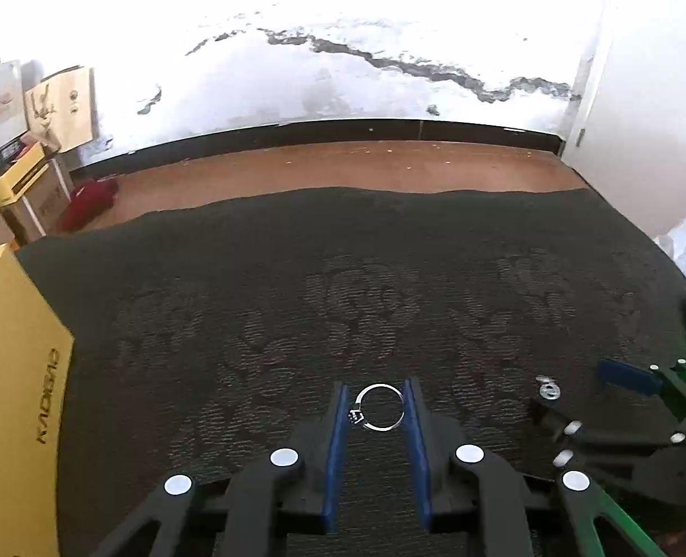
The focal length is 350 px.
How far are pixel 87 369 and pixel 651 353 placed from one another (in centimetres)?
48.0

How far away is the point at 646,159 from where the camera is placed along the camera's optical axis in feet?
3.19

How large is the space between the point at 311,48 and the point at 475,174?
0.84m

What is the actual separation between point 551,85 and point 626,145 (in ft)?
1.58

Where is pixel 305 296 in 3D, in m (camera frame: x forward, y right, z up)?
(0.261, -0.029, -0.013)

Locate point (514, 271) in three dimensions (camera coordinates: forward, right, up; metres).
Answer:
(0.283, 0.152, 0.008)

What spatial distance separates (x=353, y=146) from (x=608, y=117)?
3.962ft

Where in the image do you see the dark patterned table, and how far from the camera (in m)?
(370, 276), 0.275 m

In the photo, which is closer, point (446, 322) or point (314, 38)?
point (446, 322)

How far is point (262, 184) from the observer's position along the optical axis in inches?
48.17

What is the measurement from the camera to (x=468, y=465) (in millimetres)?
69

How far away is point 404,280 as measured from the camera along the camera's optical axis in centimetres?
27.2

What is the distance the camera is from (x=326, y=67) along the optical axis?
1211 mm

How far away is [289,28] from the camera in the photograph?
1074 millimetres

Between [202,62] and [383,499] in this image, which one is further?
[202,62]

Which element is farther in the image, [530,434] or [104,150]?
[104,150]

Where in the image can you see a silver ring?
(382, 407)

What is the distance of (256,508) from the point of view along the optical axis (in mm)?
59

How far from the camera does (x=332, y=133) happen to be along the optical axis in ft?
4.64
